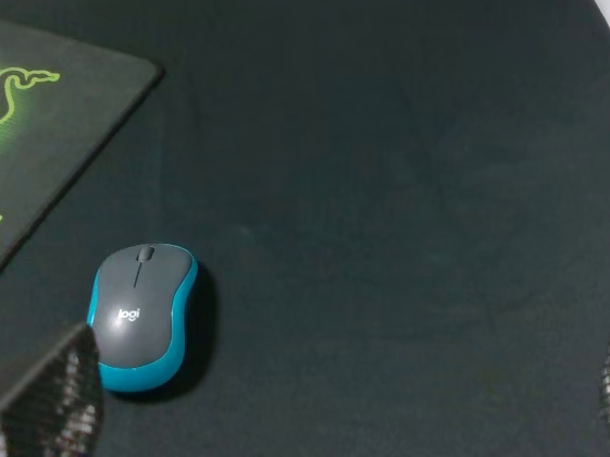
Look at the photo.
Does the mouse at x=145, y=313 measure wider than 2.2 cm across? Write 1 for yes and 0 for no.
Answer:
1
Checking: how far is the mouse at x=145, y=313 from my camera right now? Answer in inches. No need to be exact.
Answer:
14 in
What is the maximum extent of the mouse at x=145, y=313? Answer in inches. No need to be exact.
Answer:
3 in
